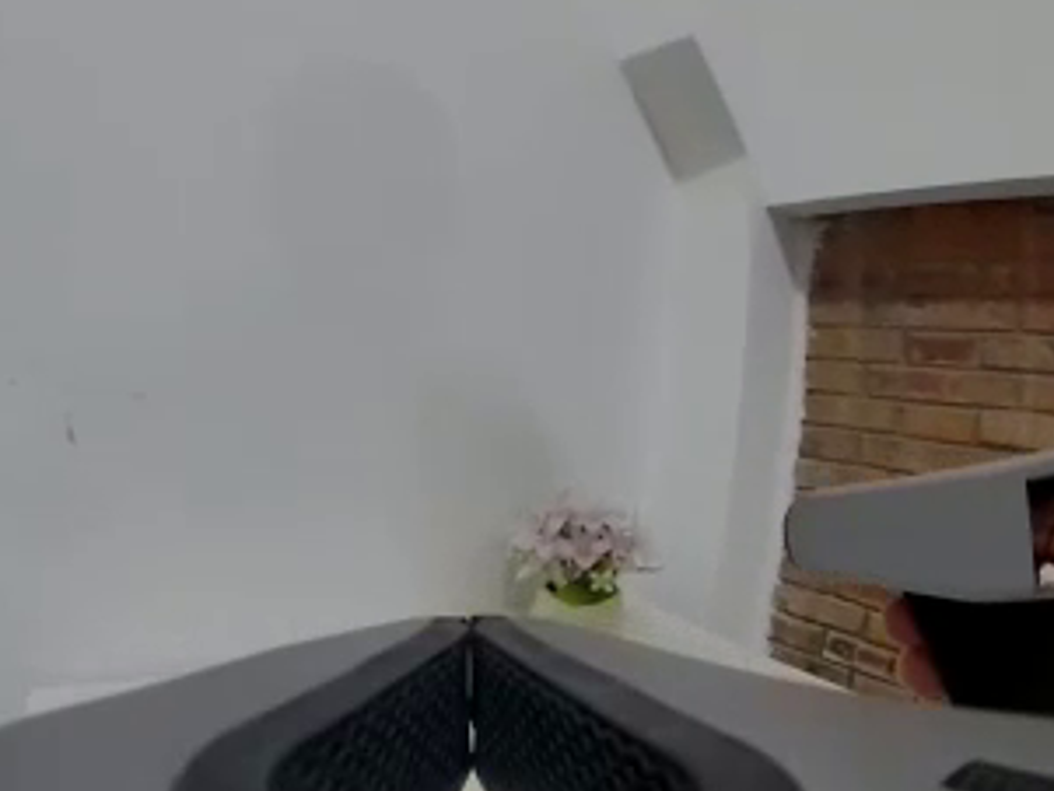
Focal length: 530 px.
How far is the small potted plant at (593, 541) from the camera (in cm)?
68.1
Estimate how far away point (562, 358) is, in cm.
77.9
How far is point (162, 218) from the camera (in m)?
0.48
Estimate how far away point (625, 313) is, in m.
0.86
